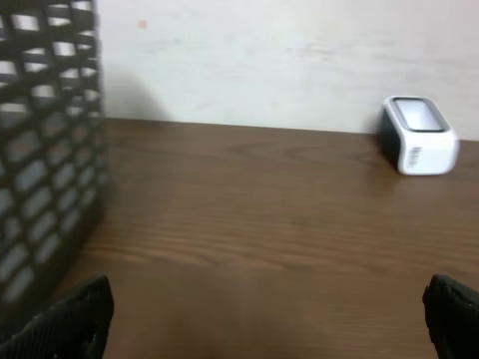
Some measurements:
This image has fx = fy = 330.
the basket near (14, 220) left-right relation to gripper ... left
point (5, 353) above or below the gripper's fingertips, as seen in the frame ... below
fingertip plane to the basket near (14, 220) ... 11.0 cm
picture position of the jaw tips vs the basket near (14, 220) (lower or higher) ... lower
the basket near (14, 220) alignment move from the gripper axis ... left: 16.8 cm; down: 4.7 cm
